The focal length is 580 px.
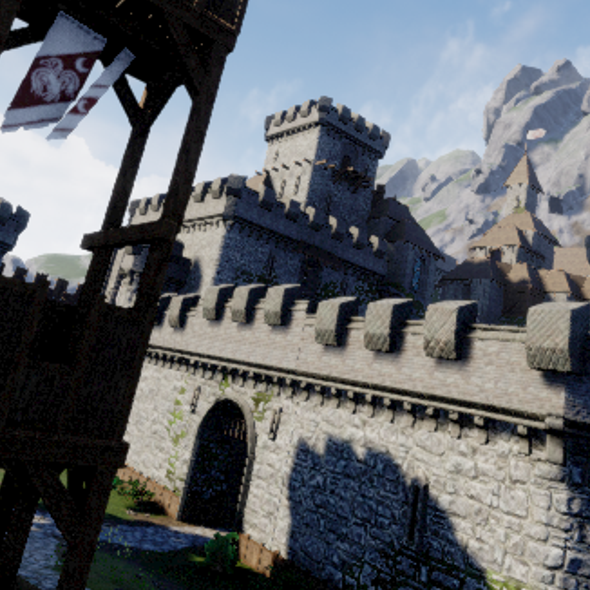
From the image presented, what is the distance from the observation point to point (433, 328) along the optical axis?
71.0ft

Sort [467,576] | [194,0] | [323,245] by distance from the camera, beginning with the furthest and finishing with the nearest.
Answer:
1. [323,245]
2. [467,576]
3. [194,0]

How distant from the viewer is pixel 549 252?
3073 inches

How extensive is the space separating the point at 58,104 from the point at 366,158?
2316 inches

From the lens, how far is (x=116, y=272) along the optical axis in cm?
5352

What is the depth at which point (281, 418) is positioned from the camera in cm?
2826

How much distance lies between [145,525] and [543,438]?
1974 cm

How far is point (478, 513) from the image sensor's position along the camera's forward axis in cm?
2008

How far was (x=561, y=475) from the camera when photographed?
60.7 feet

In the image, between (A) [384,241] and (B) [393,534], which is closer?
(B) [393,534]

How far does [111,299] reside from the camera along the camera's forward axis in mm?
51546

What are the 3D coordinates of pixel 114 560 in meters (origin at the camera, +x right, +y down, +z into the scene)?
(-6.80, 9.66, 23.52)

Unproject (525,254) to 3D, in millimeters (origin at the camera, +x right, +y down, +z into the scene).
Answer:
(29138, -5652, 74278)

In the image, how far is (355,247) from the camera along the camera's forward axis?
189ft

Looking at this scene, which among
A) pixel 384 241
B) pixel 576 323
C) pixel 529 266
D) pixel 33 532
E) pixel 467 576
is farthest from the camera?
pixel 529 266

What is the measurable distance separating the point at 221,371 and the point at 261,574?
10852 millimetres

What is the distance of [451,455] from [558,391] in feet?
15.0

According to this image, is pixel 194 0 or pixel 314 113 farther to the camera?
pixel 314 113

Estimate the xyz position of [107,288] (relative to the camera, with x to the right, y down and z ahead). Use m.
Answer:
(-17.49, -0.91, 54.07)

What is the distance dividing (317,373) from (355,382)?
2.27 metres

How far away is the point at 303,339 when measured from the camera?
27.7 metres

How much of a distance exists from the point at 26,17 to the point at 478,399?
57.2 feet

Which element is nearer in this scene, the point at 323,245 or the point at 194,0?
the point at 194,0
